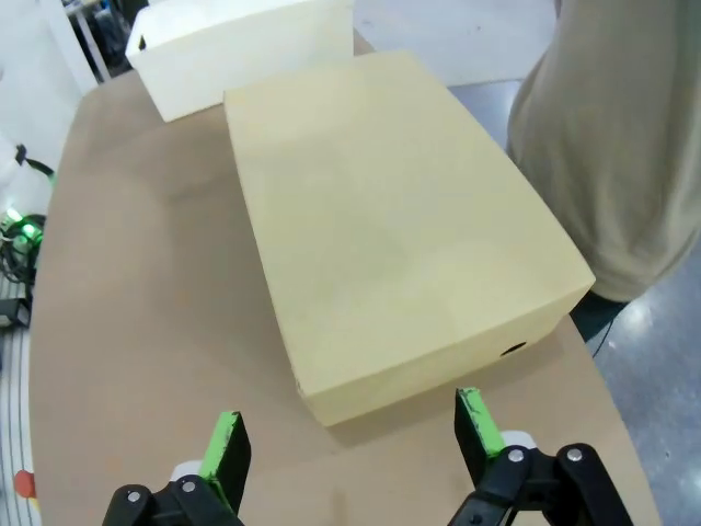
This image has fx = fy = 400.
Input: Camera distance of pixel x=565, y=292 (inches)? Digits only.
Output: 9.5
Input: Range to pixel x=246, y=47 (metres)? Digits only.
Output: 0.508
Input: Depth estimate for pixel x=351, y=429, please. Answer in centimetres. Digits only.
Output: 32.1
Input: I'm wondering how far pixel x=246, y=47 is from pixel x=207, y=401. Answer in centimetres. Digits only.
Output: 48.3
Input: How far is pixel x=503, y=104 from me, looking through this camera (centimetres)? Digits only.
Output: 210.2
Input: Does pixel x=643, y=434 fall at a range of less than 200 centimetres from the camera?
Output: yes
